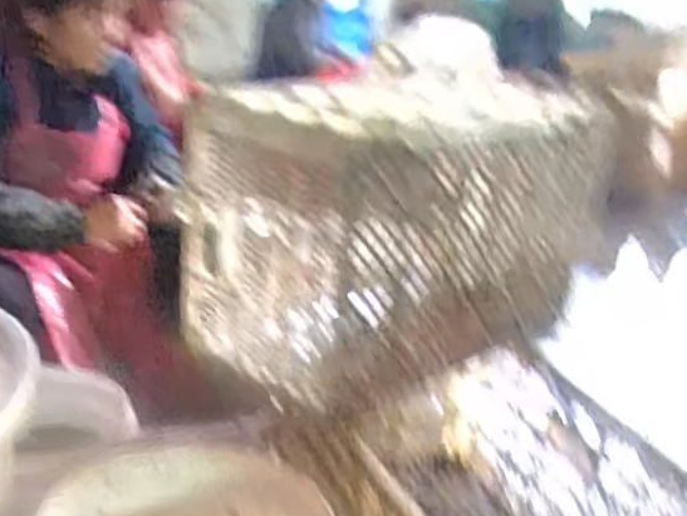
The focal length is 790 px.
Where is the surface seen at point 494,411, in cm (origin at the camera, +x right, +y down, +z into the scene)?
(28.3, 28.9, 151.3)

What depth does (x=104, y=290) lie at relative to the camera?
63.45 inches

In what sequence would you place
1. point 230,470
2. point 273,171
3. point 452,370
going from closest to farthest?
point 230,470 → point 273,171 → point 452,370

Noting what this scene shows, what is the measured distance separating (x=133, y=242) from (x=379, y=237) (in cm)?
66.6

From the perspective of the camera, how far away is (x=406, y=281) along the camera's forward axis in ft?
3.685

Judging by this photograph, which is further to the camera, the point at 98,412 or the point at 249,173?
the point at 98,412

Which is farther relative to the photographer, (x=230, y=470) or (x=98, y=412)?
(x=98, y=412)

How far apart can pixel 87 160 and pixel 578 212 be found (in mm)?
1031

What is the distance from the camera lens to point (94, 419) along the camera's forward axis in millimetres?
1312

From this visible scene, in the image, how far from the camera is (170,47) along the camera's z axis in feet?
7.433

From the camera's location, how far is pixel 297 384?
1.081 metres

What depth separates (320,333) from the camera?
112.6 cm

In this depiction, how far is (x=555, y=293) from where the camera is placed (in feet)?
4.753

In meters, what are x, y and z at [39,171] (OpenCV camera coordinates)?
(-0.630, -0.180, 1.610)

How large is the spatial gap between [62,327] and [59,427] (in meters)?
0.241

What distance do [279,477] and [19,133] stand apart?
3.364ft

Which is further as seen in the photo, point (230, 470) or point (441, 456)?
point (441, 456)

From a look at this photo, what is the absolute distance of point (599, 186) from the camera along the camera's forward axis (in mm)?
1343

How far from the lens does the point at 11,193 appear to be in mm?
1332

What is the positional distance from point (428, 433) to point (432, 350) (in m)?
0.371

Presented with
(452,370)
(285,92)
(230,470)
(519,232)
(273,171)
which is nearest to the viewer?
(230,470)

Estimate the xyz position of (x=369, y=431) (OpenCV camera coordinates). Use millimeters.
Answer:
(53, 348, 1593)

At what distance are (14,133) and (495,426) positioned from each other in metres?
1.115
